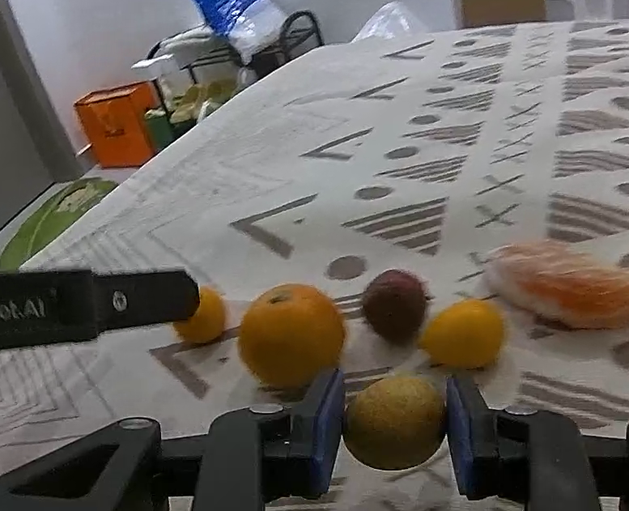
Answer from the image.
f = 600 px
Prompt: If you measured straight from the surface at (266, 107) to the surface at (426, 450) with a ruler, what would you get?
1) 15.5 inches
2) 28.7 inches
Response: 1) 15.5 inches

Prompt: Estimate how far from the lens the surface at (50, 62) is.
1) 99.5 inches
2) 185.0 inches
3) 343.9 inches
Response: 1) 99.5 inches

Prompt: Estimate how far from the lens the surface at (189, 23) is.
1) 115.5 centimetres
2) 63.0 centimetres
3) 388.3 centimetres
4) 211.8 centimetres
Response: 4) 211.8 centimetres

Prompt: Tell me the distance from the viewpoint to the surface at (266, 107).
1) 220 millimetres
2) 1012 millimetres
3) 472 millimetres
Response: 3) 472 millimetres

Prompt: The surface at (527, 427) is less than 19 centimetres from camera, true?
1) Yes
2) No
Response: 1) Yes

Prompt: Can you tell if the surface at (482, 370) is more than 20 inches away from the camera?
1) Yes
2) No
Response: 2) No

